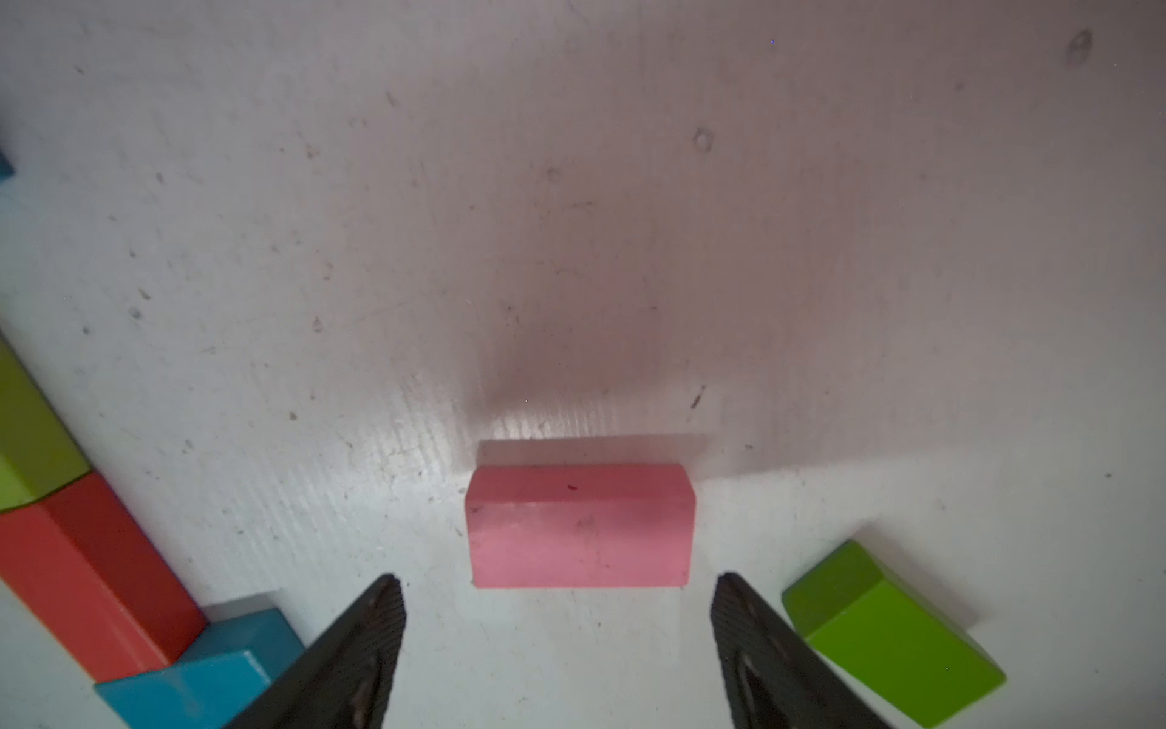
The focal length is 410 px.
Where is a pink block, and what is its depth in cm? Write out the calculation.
Location: (581, 530)
Edges: (467, 528), (694, 525)
Size in the image = √((694 − 467)² + (528 − 525)²) = 227 px
Physical size ≈ 6.1 cm
Depth = focal length × physical size ÷ size in the image = 410 × 6.1 ÷ 227 = 11.0 cm
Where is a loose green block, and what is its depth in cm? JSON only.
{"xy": [897, 645], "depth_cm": 12.2}
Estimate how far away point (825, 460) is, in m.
0.118
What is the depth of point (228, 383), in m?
0.112
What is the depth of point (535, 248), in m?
0.099
